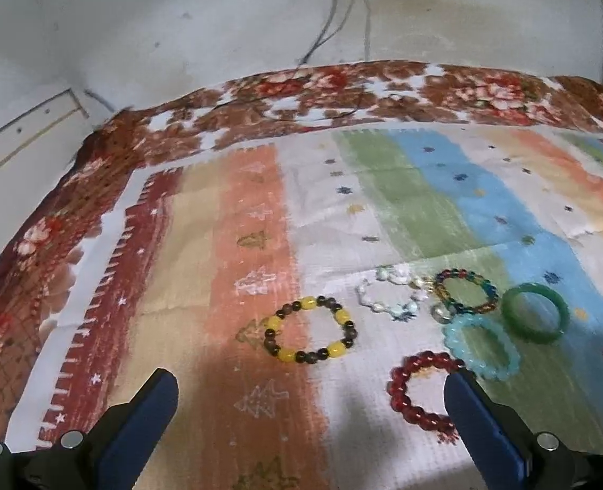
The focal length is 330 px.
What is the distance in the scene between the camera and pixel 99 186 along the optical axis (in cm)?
61.1

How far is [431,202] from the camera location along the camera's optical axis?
16.59 inches

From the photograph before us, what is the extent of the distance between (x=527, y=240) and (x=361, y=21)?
891 mm

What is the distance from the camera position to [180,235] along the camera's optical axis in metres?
0.428

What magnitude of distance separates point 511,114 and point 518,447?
0.985 metres

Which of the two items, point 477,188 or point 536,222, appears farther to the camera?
point 477,188

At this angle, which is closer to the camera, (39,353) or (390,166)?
(39,353)

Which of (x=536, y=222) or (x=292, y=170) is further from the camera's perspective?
(x=292, y=170)

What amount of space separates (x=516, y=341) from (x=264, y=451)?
232 millimetres

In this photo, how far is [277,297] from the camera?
0.316 m

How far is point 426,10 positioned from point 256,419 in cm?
118.5

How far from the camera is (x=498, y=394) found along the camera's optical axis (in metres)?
0.203

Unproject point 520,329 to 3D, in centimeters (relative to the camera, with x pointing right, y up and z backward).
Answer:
(20.3, -7.3, -24.6)

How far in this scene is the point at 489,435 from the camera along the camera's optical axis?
0.066 metres

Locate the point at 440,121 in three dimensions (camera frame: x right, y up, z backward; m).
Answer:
(0.325, 0.301, -0.692)

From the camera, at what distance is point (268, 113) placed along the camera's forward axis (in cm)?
78.4

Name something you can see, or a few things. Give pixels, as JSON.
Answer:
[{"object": "white bead bracelet", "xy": [391, 297]}, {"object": "yellow-and-brown bead bracelet", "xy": [309, 327]}, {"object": "green bangle", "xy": [536, 312]}, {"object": "red bead bracelet", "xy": [421, 392]}, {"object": "light blue bead bracelet", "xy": [482, 346]}, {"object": "multicolour bead bracelet", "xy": [464, 292]}]

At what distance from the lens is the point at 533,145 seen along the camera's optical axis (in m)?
0.580
